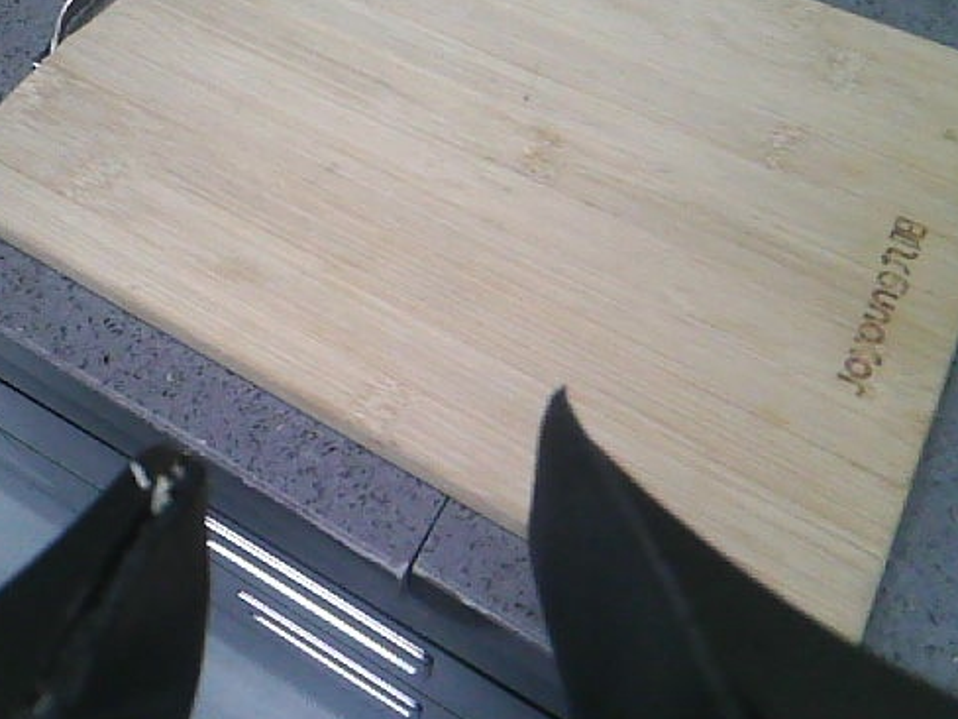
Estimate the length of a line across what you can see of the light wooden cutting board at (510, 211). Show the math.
Actual span: about 32.5 cm
Edges: (58, 53), (947, 365)
Apparent span = sqrt((947 - 58)^2 + (365 - 53)^2) = 942 px
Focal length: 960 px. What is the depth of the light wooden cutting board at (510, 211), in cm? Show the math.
Distance = focal length * actual span / apparent span = 960 * 32.5 / 942 = 33.1 cm
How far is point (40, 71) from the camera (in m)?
0.374
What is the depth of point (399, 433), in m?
0.294
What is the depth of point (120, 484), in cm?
10.0
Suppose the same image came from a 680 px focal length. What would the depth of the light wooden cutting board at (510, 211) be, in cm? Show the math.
Distance = focal length * actual span / apparent span = 680 * 32.5 / 942 = 23.5 cm
